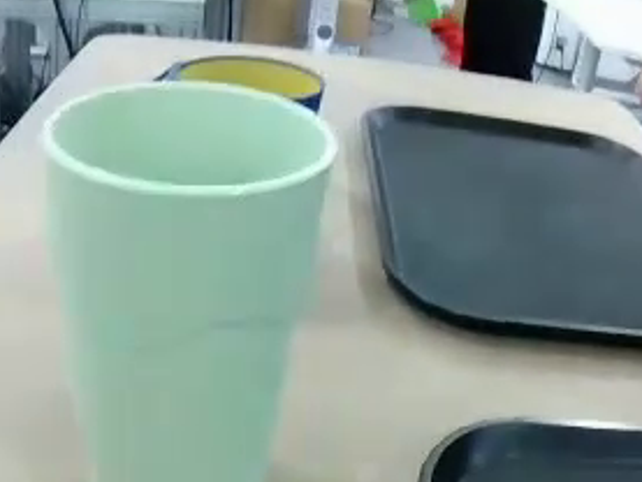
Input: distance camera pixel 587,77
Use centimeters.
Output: Depth: 150.7 cm.
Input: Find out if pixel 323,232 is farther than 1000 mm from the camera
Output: Nope
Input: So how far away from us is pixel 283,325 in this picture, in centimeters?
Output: Close to 25.3 cm.
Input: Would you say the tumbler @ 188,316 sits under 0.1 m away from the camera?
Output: Nope
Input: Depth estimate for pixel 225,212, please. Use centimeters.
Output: 21.4 cm from the camera.
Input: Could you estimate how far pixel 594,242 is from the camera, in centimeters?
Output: Pixel 594,242 sits about 57.6 cm away.
